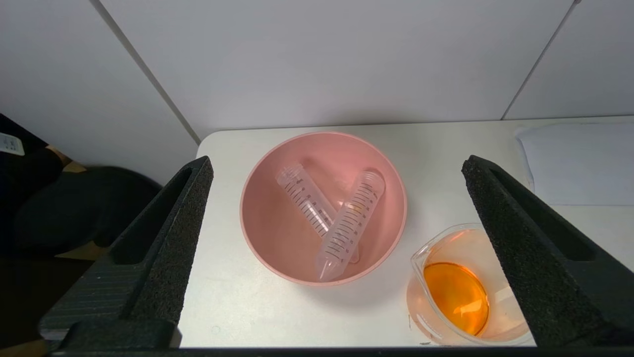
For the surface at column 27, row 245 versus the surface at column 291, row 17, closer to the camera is the surface at column 291, row 17.
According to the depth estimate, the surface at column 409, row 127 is 40.5 cm from the camera.
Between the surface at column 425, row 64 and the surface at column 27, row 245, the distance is 74.7 cm.
